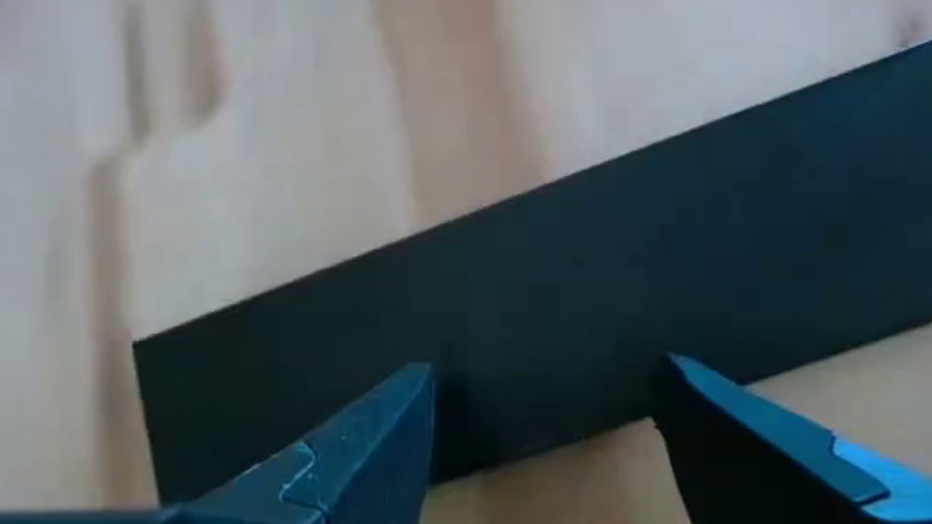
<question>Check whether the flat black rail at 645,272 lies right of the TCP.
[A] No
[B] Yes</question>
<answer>[B] Yes</answer>
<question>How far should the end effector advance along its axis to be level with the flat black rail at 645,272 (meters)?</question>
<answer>0.014 m</answer>
